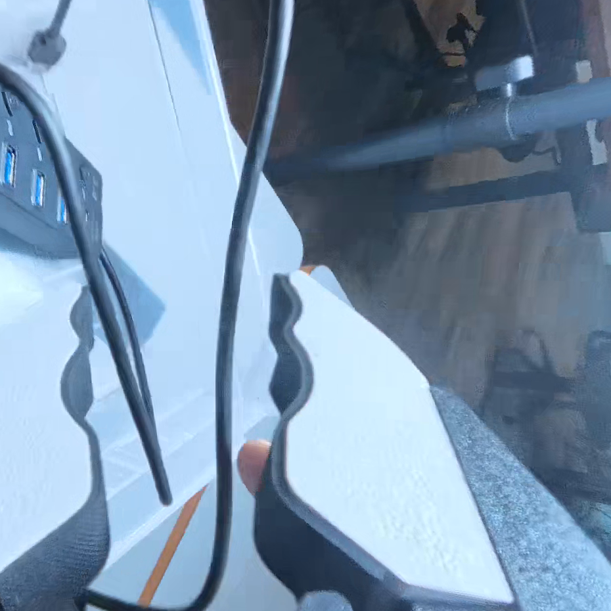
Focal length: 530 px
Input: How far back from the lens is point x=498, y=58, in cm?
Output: 196.1
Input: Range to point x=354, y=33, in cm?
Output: 198.5
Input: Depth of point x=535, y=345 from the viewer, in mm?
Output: 3816
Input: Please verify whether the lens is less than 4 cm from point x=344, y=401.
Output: No
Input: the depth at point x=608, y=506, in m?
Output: 3.670
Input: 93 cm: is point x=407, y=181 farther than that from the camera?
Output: Yes
